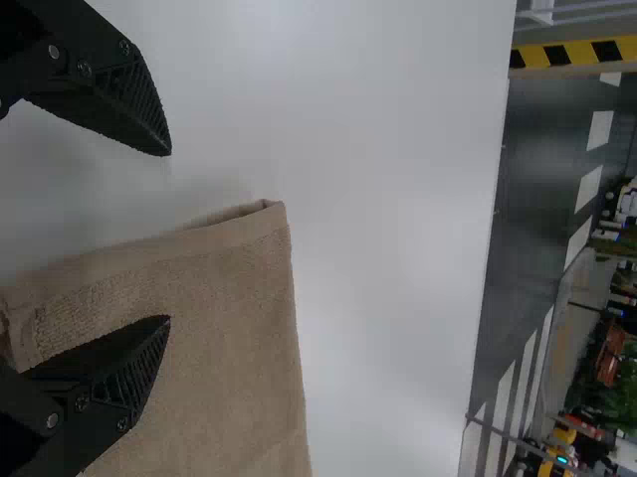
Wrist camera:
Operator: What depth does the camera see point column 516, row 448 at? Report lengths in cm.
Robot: 619.5 centimeters
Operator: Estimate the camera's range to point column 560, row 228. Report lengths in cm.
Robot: 525.8 centimeters
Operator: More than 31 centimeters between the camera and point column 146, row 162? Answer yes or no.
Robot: no
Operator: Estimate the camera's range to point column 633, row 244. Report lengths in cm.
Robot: 733.3 centimeters
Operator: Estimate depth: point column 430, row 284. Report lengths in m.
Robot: 0.496 meters
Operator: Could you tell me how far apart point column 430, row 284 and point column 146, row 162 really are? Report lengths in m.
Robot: 0.385 meters
